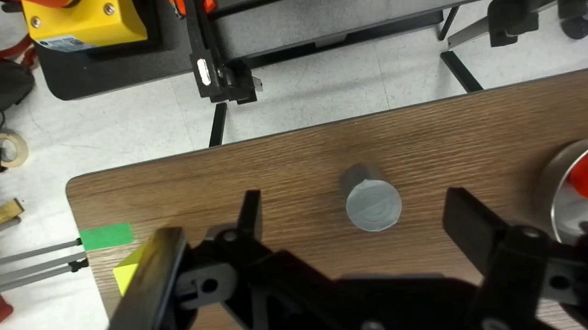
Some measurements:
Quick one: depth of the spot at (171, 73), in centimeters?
30.7cm.

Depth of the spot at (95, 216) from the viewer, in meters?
0.357m.

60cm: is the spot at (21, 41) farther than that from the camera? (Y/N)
Y.

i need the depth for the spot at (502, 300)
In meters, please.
0.079m.

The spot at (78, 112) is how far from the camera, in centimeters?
104.0cm.

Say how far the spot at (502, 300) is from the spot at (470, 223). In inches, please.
2.5in.

